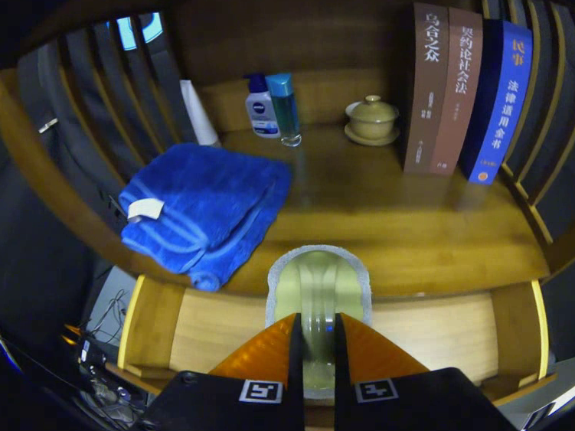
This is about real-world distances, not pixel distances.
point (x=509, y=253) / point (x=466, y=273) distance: 7.3 centimetres.
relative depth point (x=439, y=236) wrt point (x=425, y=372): 18.9 centimetres.
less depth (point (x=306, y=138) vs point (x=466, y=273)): Point (x=466, y=273).
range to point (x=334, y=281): 14.7 centimetres.
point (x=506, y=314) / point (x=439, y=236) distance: 16.9 centimetres.
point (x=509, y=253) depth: 20.4 centimetres.
